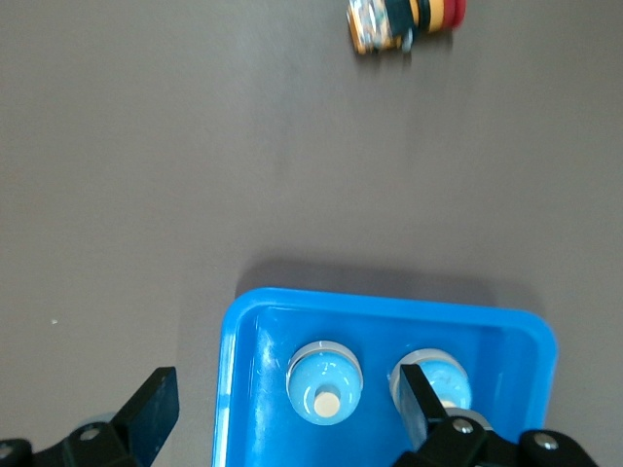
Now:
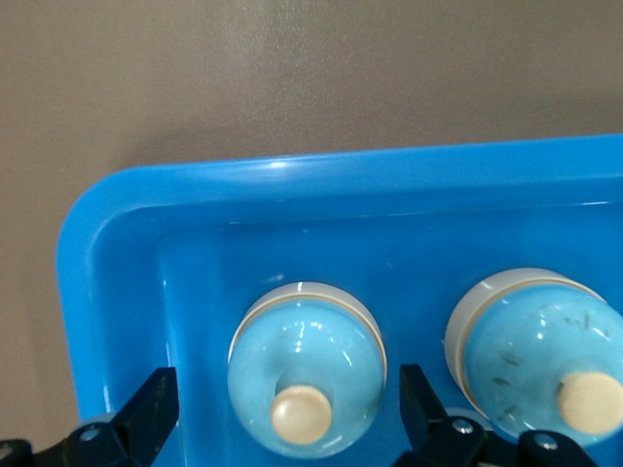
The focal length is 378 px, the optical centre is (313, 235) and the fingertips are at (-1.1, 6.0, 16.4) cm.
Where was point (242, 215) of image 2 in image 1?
[305, 308]
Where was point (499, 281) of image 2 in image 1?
[421, 353]
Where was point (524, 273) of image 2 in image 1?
[432, 352]
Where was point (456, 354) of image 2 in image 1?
[394, 384]
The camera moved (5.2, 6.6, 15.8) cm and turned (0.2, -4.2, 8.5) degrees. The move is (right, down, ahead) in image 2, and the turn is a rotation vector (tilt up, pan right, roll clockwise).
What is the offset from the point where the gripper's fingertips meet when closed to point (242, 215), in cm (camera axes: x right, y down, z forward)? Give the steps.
Same point in image 1: (305, 308)
Lens distortion: small
With the camera's turn undone = (305, 308) rotated by (-0.2, 4.2, -8.5) degrees = (344, 308)
Disparity in x = 344 − 242 = 102 px
Pixels from centre = 344 − 313 = 31 px
Depth = (focal length × move right − pixels from centre × move ahead) ÷ disparity = (378 × 5.2 − 31 × 15.8) ÷ 102 = (1965.6 − 489.8) ÷ 102 = 1475.8 ÷ 102 = 14.5 cm
Right of the camera = (x − centre x) × depth ÷ focal length = (242 − 313) × 14.5 ÷ 378 = -2.7 cm
Down from the camera = (y − centre y) × depth ÷ focal length = (215 − 235) × 14.5 ÷ 378 = -0.8 cm
Offset = (right, down, depth) − fingertips = (-2.7, -0.8, 14.5) − (-1.1, 6.0, 16.4) = (-1.6, -6.8, -1.9) cm
If I closed now, would that point be between the fingertips? no
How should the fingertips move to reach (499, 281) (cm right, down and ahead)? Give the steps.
Same point in image 1: (421, 353)
Lens distortion: small
With the camera's turn undone = (421, 353) rotated by (-0.2, 4.2, -8.5) degrees = (469, 338)
Disparity in y = 338 − 281 = 57 px
Pixels from centre = 338 − 235 = 103 px
Depth = (focal length × move down − pixels from centre × move ahead) ÷ disparity = (378 × 6.6 − 103 × 15.8) ÷ 57 = (2494.8 − 1627.4) ÷ 57 = 867.4 ÷ 57 = 15.2 cm
Right of the camera = (x − centre x) × depth ÷ focal length = (499 − 313) × 15.2 ÷ 378 = 7.5 cm
Down from the camera = (y − centre y) × depth ÷ focal length = (281 − 235) × 15.2 ÷ 378 = 1.8 cm
Offset = (right, down, depth) − fingertips = (7.5, 1.8, 15.2) − (-1.1, 6.0, 16.4) = (8.6, -4.2, -1.2) cm
If I closed now, would that point be between the fingertips? no
